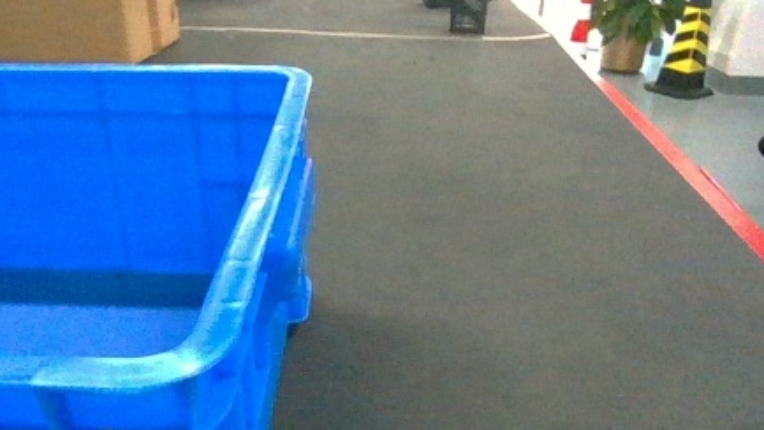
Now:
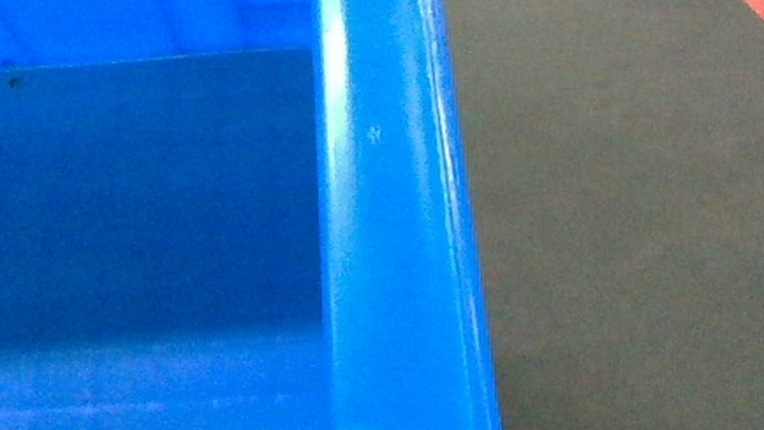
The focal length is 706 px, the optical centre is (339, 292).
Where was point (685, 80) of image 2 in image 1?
[592, 187]
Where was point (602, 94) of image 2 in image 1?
[527, 188]
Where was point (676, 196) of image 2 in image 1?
[562, 246]
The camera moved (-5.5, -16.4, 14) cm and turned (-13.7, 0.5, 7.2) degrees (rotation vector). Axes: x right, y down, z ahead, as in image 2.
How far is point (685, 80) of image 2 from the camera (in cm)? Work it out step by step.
Same point in image 1: (592, 187)
Lens distortion: small
Corrected for the turn = (592, 187) rotated by (13.7, -0.5, -7.2) degrees = (576, -28)
Shift in x = 576 - 685 = -109 px
Pixels from centre = 576 - 339 = 237 px
Depth = (focal length * move right - pixels from centre * move ahead) / shift = (706 * (-5.5) - 237 * 14) / (-109) = (-3883 - 3318) / (-109) = -7201 / (-109) = 66.1 cm
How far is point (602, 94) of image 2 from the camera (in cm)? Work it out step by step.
Same point in image 1: (527, 188)
Lens distortion: small
Corrected for the turn = (527, 188) rotated by (13.7, -0.5, -7.2) degrees = (507, -18)
Shift in y = -18 - 94 = -112 px
Pixels from centre = -18 - 292 = -310 px
Depth = (focal length * move down - pixels from centre * move ahead) / shift = (706 * (-16.4) - (-310) * 14) / (-112) = (-11578.4 - (-4340)) / (-112) = -7238.4 / (-112) = 64.6 cm
